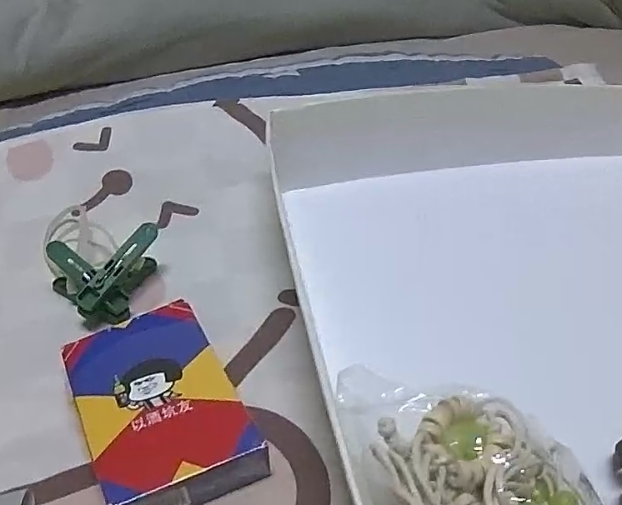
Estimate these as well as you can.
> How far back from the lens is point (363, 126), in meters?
Roughly 0.336 m.
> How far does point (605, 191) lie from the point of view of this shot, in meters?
Roughly 0.336 m.
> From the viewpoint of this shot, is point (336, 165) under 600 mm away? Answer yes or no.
Yes.
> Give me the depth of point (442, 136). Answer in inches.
Roughly 13.6 in.
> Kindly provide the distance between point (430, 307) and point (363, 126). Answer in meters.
Roughly 0.118 m.
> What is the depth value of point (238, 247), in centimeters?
Roughly 31.5 cm.
